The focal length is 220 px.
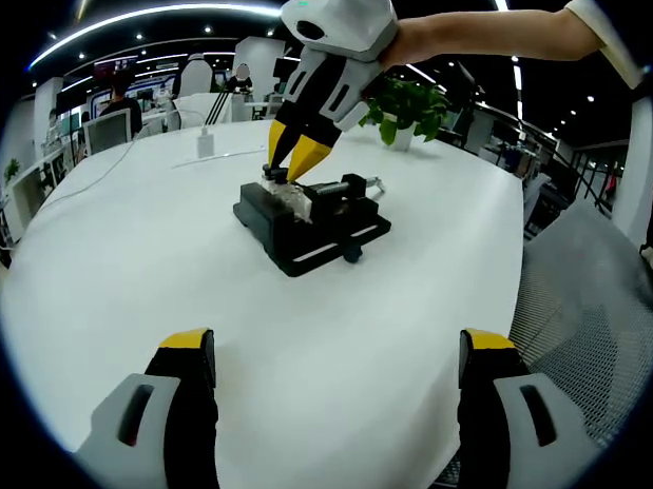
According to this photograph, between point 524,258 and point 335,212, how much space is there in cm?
33.6

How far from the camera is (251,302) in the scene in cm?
15.8

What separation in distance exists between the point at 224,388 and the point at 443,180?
615mm

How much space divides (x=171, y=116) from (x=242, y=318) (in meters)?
1.08

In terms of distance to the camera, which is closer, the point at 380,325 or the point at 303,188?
the point at 380,325

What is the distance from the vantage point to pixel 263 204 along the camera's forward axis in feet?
0.63

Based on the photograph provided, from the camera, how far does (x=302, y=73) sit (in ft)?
0.53

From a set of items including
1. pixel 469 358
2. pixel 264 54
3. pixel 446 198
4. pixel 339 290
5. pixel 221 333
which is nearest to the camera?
pixel 469 358

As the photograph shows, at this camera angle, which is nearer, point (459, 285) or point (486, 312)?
point (486, 312)

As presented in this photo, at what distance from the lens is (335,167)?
452 mm

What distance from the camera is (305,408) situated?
4.01 inches

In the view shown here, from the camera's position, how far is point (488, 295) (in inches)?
7.57

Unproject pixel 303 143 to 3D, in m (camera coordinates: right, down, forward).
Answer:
(-0.020, -0.085, 0.175)

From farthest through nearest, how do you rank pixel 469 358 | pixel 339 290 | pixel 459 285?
1. pixel 459 285
2. pixel 339 290
3. pixel 469 358

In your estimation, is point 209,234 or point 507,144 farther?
point 507,144

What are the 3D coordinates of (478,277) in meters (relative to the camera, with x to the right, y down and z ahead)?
(0.176, 0.040, 0.215)

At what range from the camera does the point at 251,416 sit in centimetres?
9.2

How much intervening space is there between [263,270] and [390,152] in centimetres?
66.4

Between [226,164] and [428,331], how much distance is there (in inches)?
17.19

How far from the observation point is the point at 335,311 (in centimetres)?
16.4

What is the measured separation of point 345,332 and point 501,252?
29.1cm

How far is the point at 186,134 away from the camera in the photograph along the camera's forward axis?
0.68 meters

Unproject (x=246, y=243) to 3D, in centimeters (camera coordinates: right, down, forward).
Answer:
(-8.0, 0.0, 21.2)
